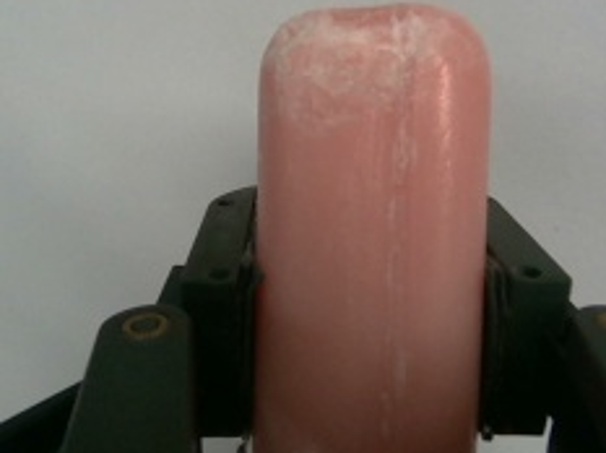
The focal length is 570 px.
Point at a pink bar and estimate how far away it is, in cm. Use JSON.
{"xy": [375, 71], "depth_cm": 6.9}
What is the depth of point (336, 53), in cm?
7.0
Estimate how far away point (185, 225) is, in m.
0.173
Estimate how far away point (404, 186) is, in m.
0.070
